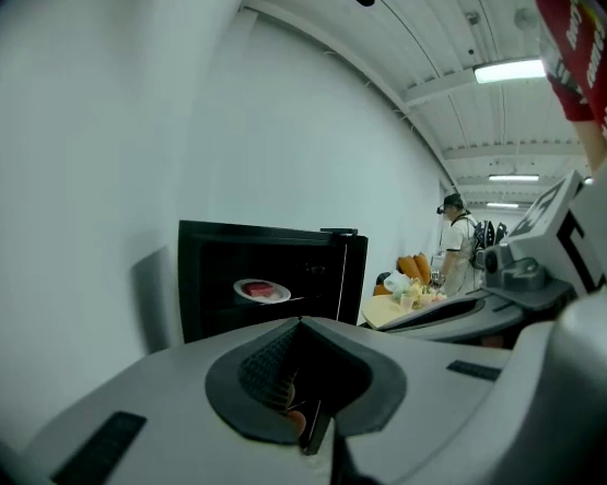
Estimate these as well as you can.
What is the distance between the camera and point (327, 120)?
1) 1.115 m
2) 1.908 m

1

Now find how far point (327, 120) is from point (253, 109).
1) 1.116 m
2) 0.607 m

2

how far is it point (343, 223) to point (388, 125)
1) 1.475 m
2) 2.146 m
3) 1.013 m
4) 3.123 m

1

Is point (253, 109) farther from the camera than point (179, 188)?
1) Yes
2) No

1

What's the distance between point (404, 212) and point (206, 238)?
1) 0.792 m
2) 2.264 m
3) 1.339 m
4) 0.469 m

2

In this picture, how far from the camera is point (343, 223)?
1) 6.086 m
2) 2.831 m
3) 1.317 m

3

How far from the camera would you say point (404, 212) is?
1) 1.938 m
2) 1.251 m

1

